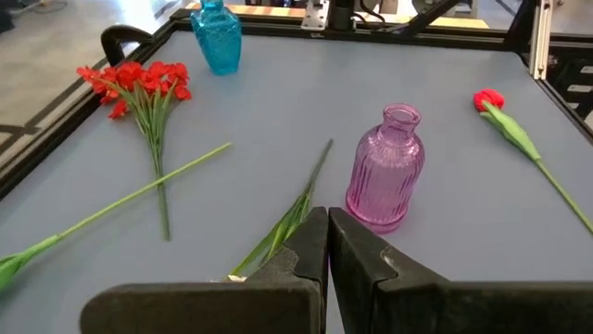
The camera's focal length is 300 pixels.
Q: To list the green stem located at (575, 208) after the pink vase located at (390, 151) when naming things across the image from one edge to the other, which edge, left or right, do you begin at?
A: left
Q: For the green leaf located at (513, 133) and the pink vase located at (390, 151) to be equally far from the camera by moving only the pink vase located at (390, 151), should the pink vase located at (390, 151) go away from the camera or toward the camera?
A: away from the camera
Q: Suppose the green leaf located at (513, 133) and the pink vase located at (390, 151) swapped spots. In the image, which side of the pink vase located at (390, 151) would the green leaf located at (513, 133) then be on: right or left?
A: left
